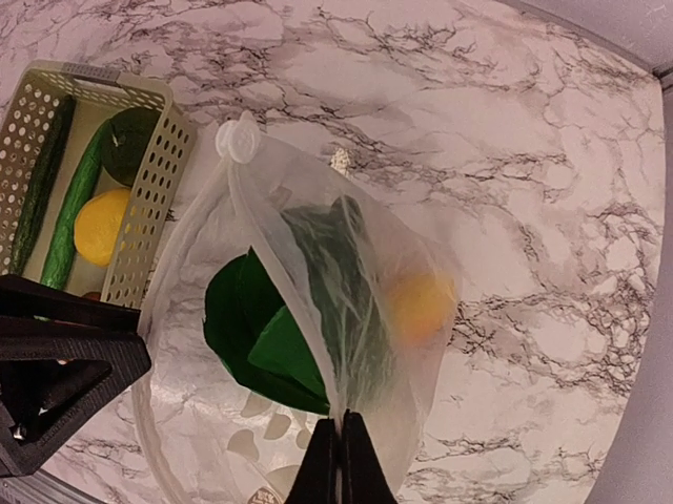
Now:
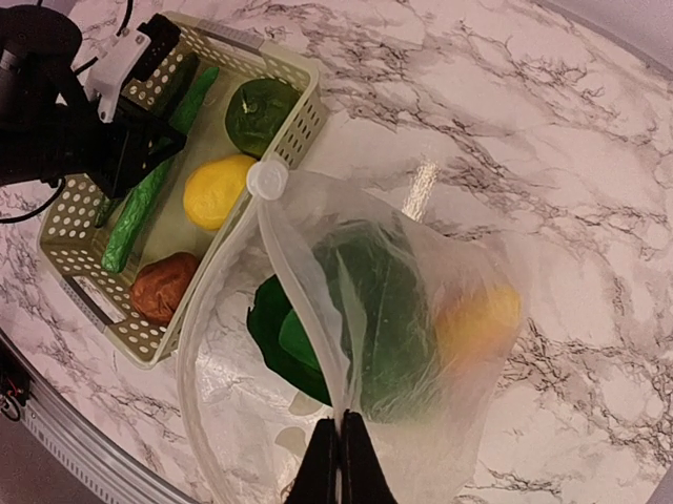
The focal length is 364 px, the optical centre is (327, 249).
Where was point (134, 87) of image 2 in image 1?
[17, 142]
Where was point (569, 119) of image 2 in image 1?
[442, 80]
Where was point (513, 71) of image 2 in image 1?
[377, 46]
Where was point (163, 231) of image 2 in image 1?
[72, 276]
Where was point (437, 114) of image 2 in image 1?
[305, 105]
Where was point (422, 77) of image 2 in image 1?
[284, 71]
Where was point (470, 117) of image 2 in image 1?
[338, 100]
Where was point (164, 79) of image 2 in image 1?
[45, 126]
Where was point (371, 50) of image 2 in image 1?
[233, 56]
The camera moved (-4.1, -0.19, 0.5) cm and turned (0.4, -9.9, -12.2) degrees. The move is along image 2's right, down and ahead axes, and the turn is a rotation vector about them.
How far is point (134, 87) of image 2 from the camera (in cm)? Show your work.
In image 1: (17, 142)
Lens distortion: too large to triangulate
Depth by eye ≈ 32.5 cm
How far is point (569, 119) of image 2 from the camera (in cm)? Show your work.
In image 1: (442, 80)
Lens distortion: too large to triangulate
Depth by eye ≈ 29.1 cm
